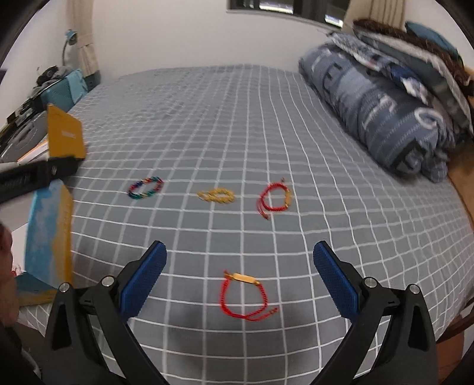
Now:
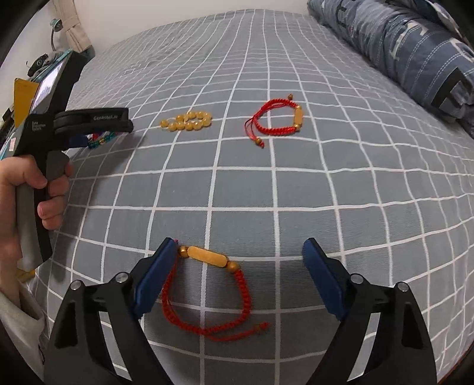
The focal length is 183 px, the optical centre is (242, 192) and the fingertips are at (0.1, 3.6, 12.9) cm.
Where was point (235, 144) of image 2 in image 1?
[252, 216]
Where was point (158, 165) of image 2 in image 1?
[204, 225]
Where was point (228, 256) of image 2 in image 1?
[254, 277]
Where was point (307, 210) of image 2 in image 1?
[292, 254]
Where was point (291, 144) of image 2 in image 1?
[283, 217]
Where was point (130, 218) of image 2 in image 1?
[191, 259]
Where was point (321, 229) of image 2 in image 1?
[299, 264]
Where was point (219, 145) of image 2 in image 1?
[242, 216]
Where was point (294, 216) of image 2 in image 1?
[286, 257]
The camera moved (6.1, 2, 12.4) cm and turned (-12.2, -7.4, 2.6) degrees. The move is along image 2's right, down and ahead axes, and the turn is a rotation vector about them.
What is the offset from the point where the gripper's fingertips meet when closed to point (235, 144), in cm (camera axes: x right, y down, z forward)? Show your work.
Match in image 1: (252, 216)
Lens distortion: small
Without the rotation = (252, 216) rotated by (12.2, 7.4, -2.6) degrees = (276, 176)
Disparity in x = 276 - 235 = 41 px
Pixels from centre = 276 - 242 = 34 px
Depth = (focal length * move right - pixels from centre * move ahead) / disparity = (183 * 6.1 - 34 * 12.4) / 41 = (1116.3 - 421.6) / 41 = 694.7 / 41 = 16.9 cm
Right of the camera = (x - centre x) * depth / focal length = (235 - 242) * 16.9 / 183 = -0.6 cm
Down from the camera = (y - centre y) * depth / focal length = (144 - 192) * 16.9 / 183 = -4.4 cm
Offset = (right, down, depth) - fingertips = (-0.6, -4.4, 16.9) - (0.1, 3.6, 12.9) = (-0.7, -8.0, 4.0) cm
If I closed now, would that point be between the fingertips? no
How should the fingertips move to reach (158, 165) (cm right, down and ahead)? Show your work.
Match in image 1: (204, 225)
Lens distortion: too large to triangulate
Depth: about 16.5 cm
Right of the camera: about -8.3 cm
Down from the camera: about -2.7 cm
Offset = (right, down, depth) - fingertips = (-8.3, -2.7, 16.5) - (0.1, 3.6, 12.9) = (-8.4, -6.3, 3.6) cm
If I closed now, would that point be between the fingertips? no
